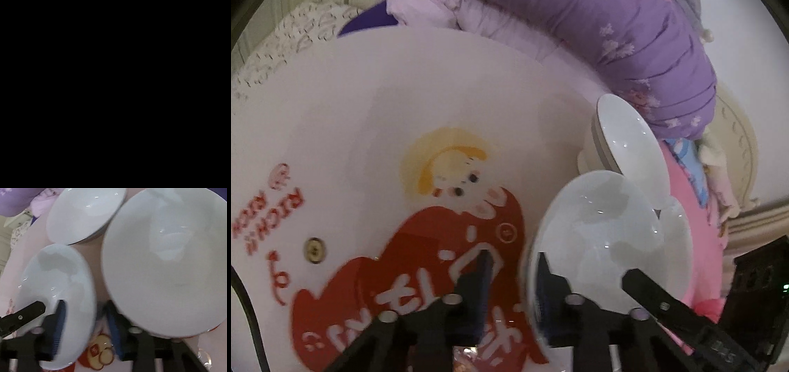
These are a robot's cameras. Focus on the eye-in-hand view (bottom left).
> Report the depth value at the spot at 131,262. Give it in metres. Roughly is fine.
0.12m
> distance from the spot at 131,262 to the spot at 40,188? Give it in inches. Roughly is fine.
20in
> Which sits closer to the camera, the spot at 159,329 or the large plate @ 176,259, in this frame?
the spot at 159,329
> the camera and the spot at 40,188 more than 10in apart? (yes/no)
yes
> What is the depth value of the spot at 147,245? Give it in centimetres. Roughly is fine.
12cm
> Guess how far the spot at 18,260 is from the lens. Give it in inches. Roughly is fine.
12in
